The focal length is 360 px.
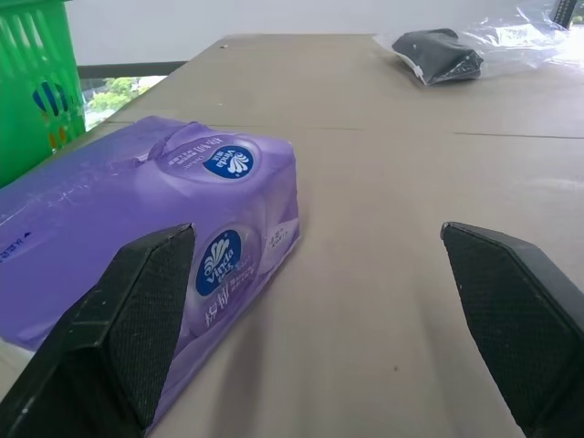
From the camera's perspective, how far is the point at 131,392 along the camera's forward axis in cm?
6.4

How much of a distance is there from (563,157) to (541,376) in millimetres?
257

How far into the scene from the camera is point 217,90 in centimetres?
41.1

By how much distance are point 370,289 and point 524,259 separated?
0.327 ft

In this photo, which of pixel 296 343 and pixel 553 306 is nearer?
pixel 553 306

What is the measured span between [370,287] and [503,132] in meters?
0.213

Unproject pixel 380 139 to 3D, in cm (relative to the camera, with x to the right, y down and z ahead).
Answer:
(7.3, -6.6, 29.5)

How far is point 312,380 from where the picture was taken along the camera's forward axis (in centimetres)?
13.4

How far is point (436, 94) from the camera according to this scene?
1.207 feet

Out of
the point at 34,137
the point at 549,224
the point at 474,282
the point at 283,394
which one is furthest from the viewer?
the point at 34,137

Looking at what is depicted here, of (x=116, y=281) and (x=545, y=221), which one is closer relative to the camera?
(x=116, y=281)

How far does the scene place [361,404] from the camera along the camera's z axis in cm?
12.5

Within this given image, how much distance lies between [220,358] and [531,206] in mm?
197

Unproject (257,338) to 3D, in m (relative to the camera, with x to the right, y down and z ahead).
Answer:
(-0.014, 0.050, 0.151)

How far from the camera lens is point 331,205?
0.223 m

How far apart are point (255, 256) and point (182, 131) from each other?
6.8 cm

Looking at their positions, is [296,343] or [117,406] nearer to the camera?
[117,406]

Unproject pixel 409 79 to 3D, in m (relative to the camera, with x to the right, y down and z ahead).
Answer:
(0.135, -0.159, 0.406)

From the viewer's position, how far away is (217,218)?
0.131 metres

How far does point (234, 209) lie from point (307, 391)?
0.072m

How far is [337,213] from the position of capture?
0.217 metres

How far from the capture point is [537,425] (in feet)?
0.214

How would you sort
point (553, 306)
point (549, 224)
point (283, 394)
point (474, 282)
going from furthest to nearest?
point (549, 224) > point (283, 394) > point (474, 282) > point (553, 306)
